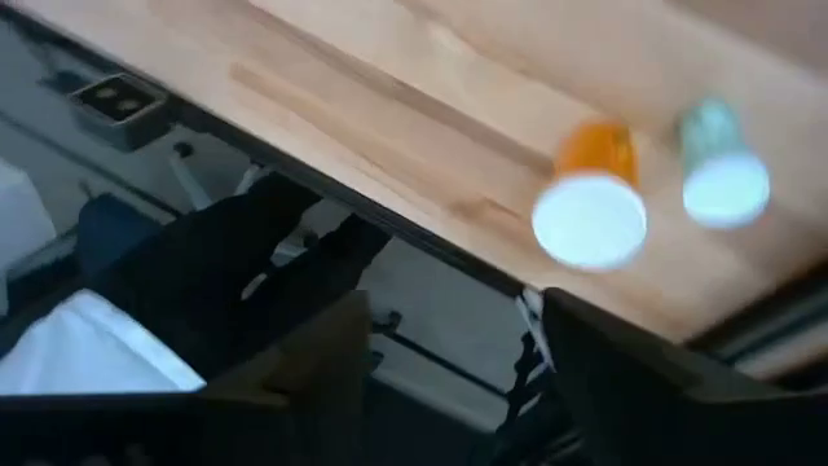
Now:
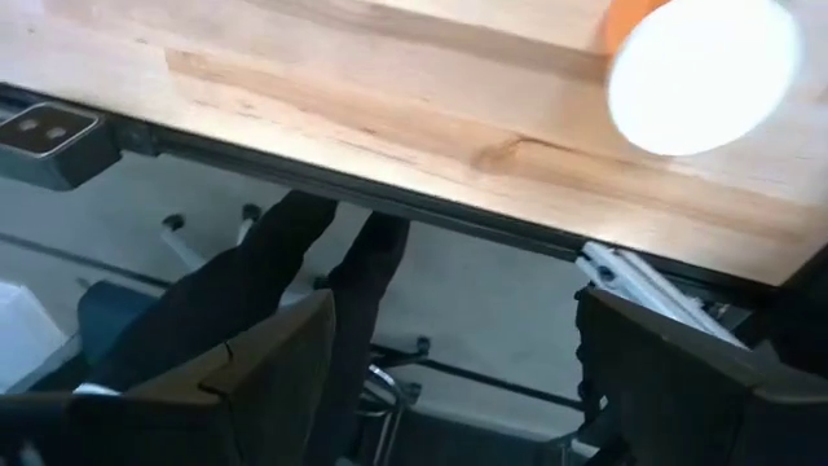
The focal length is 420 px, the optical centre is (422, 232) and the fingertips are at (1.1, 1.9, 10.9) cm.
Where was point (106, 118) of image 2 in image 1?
[166, 97]
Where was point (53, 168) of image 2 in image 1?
[123, 137]
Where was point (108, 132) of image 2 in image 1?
[167, 109]
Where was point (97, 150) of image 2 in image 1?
[157, 124]
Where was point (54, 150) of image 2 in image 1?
[126, 121]
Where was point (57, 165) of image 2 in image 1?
[126, 134]
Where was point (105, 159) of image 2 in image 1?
[160, 130]
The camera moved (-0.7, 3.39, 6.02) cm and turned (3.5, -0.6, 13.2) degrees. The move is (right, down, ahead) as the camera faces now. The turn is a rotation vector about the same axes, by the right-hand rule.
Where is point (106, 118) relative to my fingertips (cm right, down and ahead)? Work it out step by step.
In image 1: (166, 97)
Lens distortion: small
With the camera's turn undone = (166, 97) rotated by (-3.5, 0.6, -13.2) degrees = (155, 185)
Parallax in y = 185 - 118 = 67 px
Pixels from centre = 185 - 232 = -47 px
Depth = (focal length * move down - pixels from centre * move ahead) / parallax = (420 * 3.39 - (-47) * 6.02) / 67 = (1423.8 - (-282.94)) / 67 = 1706.74 / 67 = 25.5 cm
Right of the camera ~ -19.5 cm
Down from the camera ~ -7.0 cm
Offset = (right, down, depth) - fingertips = (-19.5, -7.0, 25.5) - (1.1, 1.9, 10.9) = (-20.6, -8.9, 14.6) cm
Would the fingertips close on that exact spot? no
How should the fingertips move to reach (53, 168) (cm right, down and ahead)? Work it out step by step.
In image 1: (123, 137)
Lens distortion: small
With the camera's turn undone = (123, 137) rotated by (-3.5, 0.6, -13.2) degrees = (121, 233)
Parallax in x = 121 - 53 = 68 px
Pixels from centre = 121 - 422 = -301 px
Depth = (focal length * move right - pixels from centre * move ahead) / parallax = (420 * (-0.7) - (-301) * 6.02) / 68 = (-294 - (-1812.02)) / 68 = 1518.02 / 68 = 22.3 cm
Right of the camera ~ -19.8 cm
Down from the camera ~ -3.4 cm
Offset = (right, down, depth) - fingertips = (-19.8, -3.4, 22.3) - (1.1, 1.9, 10.9) = (-20.9, -5.3, 11.4) cm
Would the fingertips close on that exact spot? no
